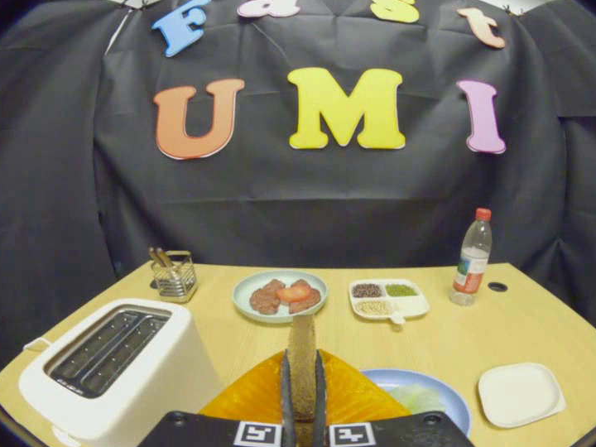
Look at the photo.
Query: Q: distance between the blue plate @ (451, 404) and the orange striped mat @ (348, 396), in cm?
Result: approximately 26.8 centimetres
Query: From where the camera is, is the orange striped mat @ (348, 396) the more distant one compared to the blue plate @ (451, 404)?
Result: no
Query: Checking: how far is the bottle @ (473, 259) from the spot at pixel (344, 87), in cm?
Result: approximately 66.6 centimetres
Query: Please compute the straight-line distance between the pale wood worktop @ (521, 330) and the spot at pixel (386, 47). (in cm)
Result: approximately 99.2 centimetres
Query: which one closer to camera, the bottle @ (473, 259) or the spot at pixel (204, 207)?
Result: the bottle @ (473, 259)
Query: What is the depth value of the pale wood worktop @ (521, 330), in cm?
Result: approximately 33.9 centimetres
